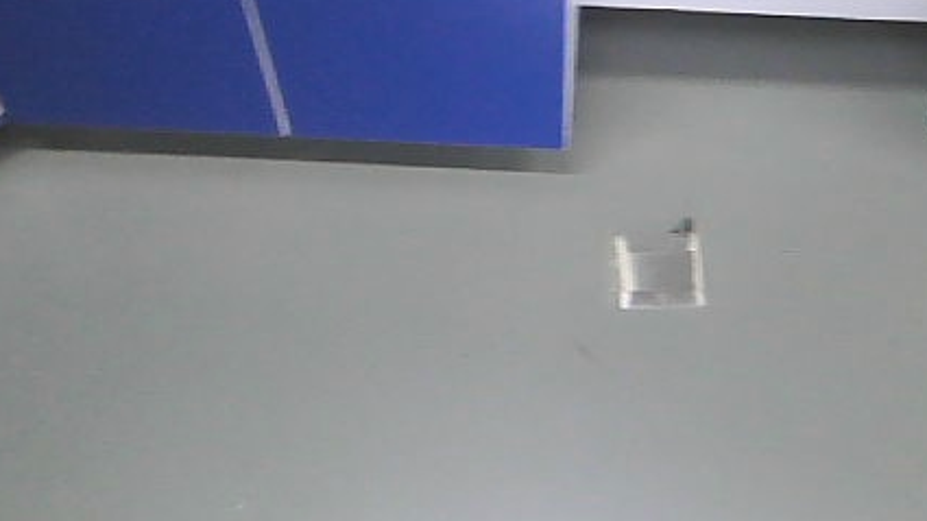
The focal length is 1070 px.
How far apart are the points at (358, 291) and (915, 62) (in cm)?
94.7
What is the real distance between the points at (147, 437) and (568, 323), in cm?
55.2
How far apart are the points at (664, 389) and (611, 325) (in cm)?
11.2
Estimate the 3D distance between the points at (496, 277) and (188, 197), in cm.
48.7
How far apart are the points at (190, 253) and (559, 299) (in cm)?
52.6
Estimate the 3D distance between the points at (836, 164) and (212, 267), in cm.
91.0
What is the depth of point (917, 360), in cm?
142.4
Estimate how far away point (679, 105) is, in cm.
167.6
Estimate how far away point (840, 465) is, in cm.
132.8
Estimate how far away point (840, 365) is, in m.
1.404
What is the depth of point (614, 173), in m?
1.582
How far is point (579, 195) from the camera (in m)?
1.562
